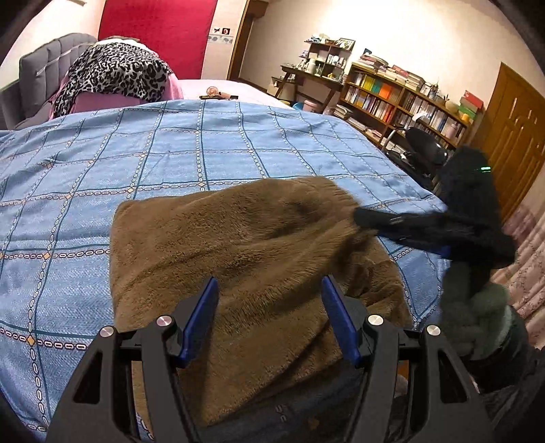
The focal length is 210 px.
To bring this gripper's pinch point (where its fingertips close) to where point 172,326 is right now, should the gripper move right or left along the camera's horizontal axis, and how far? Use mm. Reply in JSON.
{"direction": "left", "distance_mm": 38}

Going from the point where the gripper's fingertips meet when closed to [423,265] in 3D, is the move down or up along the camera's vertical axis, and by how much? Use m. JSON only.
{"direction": "down", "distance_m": 0.047}

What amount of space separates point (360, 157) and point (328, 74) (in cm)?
274.4

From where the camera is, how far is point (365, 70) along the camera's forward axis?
1805 mm

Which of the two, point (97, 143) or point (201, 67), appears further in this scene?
point (201, 67)

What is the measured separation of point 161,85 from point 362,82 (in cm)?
233.6

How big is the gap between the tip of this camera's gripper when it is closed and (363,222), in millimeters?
93

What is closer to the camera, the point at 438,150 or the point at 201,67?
the point at 438,150

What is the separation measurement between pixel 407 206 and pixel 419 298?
270mm

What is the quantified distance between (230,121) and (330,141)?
13.84 inches

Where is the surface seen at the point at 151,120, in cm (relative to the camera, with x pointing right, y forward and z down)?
(-34.5, 48.5, -30.3)

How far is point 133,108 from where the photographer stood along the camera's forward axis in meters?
0.46

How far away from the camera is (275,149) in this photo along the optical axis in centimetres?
52.6

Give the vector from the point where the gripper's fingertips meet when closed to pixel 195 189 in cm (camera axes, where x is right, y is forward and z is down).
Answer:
(-12.7, 20.8, -9.5)

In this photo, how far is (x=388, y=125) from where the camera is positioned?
1836 millimetres

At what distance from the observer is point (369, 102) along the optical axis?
200.0 centimetres

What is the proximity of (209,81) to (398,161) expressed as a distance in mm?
2225

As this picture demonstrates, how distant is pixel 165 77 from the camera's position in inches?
29.22

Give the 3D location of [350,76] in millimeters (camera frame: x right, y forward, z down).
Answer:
(1031, 2056, -1906)

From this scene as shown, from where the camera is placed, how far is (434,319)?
10.35 inches

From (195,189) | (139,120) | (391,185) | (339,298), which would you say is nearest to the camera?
(339,298)

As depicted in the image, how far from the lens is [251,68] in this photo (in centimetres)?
422.3

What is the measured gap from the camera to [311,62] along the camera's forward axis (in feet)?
7.82

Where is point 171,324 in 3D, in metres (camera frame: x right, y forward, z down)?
(-0.039, 0.070, 0.039)

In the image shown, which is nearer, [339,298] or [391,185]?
[339,298]

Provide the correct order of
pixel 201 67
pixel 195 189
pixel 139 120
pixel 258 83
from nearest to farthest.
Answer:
pixel 195 189, pixel 139 120, pixel 201 67, pixel 258 83

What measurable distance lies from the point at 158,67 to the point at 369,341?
3.887 ft
